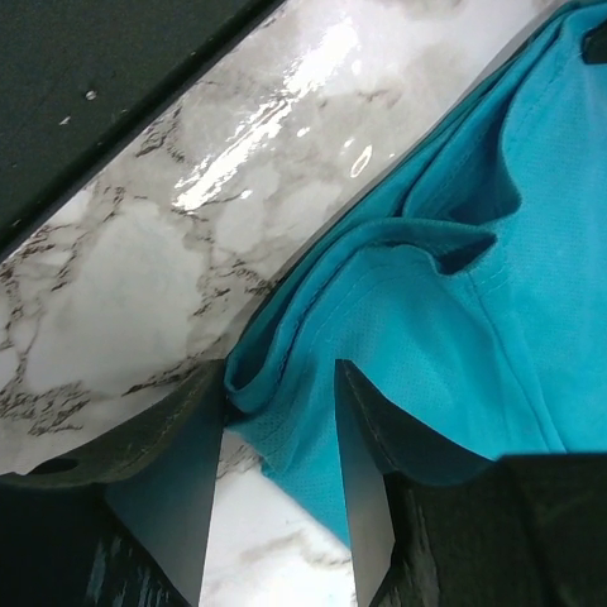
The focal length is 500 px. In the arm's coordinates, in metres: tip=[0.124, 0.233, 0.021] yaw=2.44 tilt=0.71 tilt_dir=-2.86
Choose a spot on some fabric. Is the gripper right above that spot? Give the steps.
Fabric: pixel (510, 285)
Spot straight below the gripper: (271, 366)
Gap right in the image ≈ 0.093 m
Gap up in the image ≈ 0.015 m
Image right, in the arm's axes = (cos(yaw), sin(yaw)) = (cos(2.44), sin(2.44)) = (-0.764, 0.645)
Image up, in the arm's axes = (-sin(yaw), cos(yaw)) = (-0.645, -0.764)
Move = gap right × image right + gap up × image up = 0.093 × (-0.764, 0.645) + 0.015 × (-0.645, -0.764) = (-0.081, 0.049) m
New position = tip + move = (0.124, 0.233) + (-0.081, 0.049) = (0.043, 0.282) m
Length of the move = √((-0.081)² + 0.049²) = 0.095 m
Lined up (within 0.02 m)? 0.095 ≥ 0.02, so no
